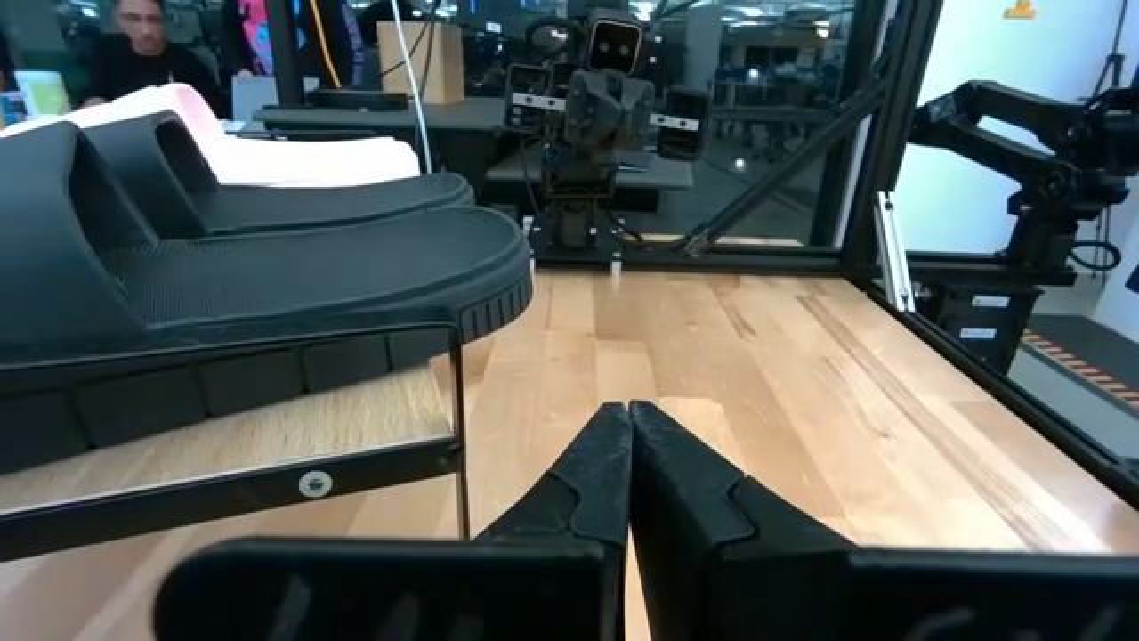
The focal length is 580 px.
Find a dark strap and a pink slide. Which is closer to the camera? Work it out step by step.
Dark strap: pixel (148, 148), depth ≈ 19.5 cm
Pink slide: pixel (271, 162), depth ≈ 34.9 cm
Depths: 19.5 < 34.9
Closer: dark strap
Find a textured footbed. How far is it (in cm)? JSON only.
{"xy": [242, 210], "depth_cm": 23.4}
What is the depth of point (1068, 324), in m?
3.128
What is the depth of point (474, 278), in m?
0.173
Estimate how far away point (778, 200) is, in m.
0.762
